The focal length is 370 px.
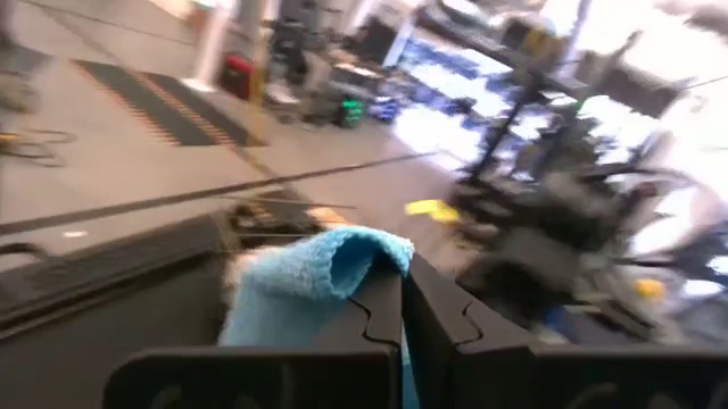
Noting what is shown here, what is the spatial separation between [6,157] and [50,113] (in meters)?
0.613

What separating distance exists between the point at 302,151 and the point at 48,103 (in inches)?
73.10

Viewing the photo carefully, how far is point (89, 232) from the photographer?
156.9 centimetres

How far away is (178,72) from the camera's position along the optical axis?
12.331 ft

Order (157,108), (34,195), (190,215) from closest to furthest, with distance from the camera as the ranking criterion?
(34,195)
(190,215)
(157,108)

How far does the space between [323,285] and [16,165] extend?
2.330 m

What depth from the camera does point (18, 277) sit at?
68.2cm

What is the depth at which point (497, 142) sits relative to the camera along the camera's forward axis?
1.073m

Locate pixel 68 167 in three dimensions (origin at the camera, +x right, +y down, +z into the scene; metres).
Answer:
(-1.527, -0.207, 1.865)

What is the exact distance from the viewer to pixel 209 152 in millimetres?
2676

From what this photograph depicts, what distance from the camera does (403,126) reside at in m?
5.213

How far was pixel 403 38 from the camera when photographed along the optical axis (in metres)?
4.812

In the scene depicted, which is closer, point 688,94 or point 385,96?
point 688,94

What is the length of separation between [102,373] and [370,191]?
3.096 metres

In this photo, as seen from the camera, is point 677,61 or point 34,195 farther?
point 677,61

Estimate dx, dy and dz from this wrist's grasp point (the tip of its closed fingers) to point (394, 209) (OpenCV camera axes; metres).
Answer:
(0.233, -0.004, 3.195)

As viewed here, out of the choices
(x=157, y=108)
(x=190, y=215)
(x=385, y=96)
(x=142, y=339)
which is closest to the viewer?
(x=142, y=339)

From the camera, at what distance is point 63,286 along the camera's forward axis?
0.411m

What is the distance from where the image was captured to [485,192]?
1.068m

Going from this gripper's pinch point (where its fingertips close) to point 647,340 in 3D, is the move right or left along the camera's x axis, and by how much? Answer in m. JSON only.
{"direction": "right", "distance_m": 0.816}

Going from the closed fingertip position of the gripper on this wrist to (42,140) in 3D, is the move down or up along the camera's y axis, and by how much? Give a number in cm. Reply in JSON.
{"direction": "up", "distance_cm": 38.3}

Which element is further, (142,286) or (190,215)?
(190,215)

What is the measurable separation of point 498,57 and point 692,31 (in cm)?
181.1

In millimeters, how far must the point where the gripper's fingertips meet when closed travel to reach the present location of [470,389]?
56

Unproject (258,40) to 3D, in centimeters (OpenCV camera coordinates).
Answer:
(-116.2, -180.4, 393.7)

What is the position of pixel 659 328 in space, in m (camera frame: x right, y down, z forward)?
(0.896, 0.371, 1.116)

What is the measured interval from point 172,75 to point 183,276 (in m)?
3.810
